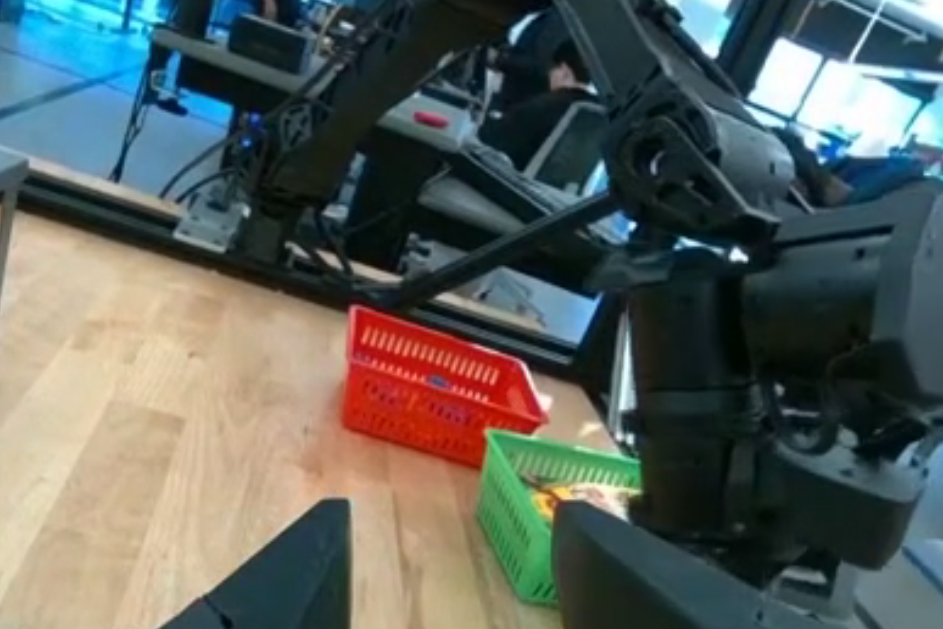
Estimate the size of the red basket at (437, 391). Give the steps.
Physical span ≈ 14.0 cm
Edges: (350, 365), (537, 428)
Span in the image = sqrt((537 - 350)^2 + (428 - 365)^2) = 197 px
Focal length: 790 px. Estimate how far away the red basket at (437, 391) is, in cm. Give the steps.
Depth = focal length * physical span / span in the image = 790 * 14.0 / 197 = 56.1 cm
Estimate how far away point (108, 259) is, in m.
0.692
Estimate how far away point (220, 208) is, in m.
0.842
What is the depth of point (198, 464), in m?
0.467
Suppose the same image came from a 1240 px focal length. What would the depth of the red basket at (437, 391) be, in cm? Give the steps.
Depth = focal length * physical span / span in the image = 1240 * 14.0 / 197 = 88.1 cm
